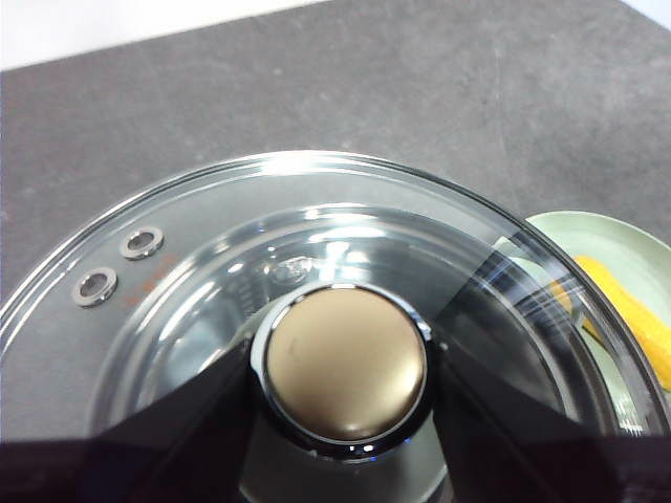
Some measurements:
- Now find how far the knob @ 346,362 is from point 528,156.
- about 19.8 inches
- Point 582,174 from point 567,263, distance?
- about 16.3 inches
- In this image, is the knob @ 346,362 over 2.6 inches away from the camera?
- yes
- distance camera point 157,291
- about 6.8 inches
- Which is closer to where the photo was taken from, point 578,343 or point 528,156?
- point 578,343
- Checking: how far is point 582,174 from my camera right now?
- about 21.0 inches
